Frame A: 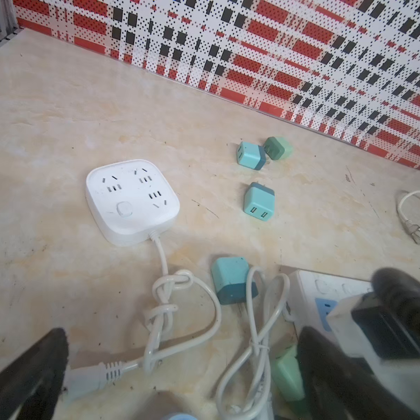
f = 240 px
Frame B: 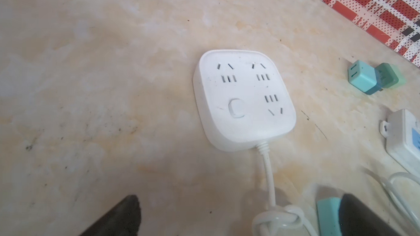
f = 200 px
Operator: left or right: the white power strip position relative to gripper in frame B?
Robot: Right.
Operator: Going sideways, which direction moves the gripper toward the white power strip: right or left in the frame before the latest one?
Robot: Right.
